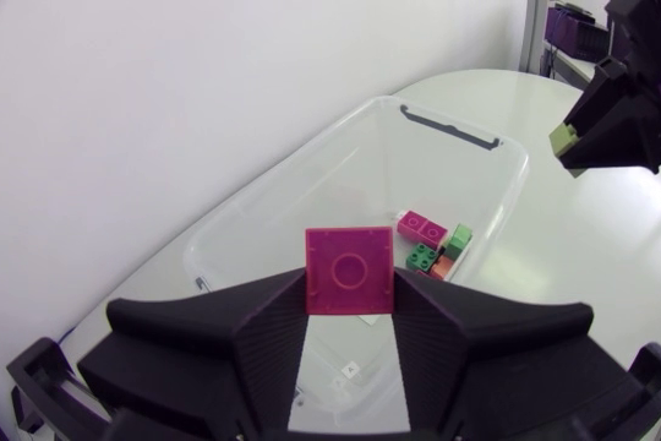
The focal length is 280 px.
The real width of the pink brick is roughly 3.3 centimeters.
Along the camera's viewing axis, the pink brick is 10.3 centimeters out.
